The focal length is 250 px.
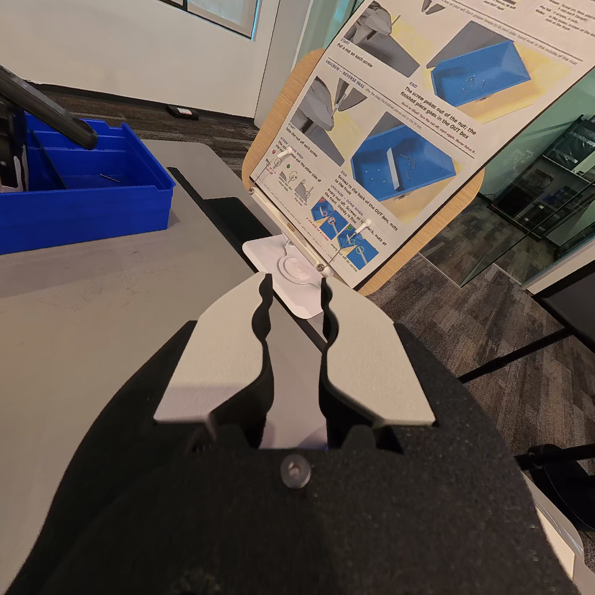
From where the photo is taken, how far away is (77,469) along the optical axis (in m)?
0.052

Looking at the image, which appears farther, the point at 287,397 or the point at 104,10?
the point at 104,10

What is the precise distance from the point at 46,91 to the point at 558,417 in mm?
4517

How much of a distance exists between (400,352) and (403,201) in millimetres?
299

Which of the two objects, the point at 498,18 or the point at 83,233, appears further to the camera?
the point at 83,233

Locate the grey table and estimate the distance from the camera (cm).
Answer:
[80,322], 33.5 cm

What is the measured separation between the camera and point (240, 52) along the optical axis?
261.1 cm

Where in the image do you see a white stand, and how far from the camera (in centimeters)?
(289, 267), 54.6 centimeters

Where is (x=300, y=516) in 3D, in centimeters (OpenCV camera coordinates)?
(0.1, 3.8, 4.3)

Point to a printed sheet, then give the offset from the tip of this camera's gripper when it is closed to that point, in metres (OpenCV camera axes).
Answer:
(418,128), offset (0.150, -0.198, 0.166)

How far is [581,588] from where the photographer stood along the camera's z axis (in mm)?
363

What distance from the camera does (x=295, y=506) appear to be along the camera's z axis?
44 millimetres

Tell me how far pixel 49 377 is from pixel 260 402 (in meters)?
0.355

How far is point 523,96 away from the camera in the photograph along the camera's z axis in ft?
0.864

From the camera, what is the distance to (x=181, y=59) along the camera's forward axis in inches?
92.00

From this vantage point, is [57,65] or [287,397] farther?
[57,65]

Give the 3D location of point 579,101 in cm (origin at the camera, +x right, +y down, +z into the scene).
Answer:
(481.5, -335.4, 426.5)

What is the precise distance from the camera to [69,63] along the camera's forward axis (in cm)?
192.1

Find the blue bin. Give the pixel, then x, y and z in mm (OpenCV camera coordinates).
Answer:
(96,206), at (-302, -137, 376)

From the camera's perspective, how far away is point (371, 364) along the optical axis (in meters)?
0.076

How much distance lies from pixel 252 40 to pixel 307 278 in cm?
337.8
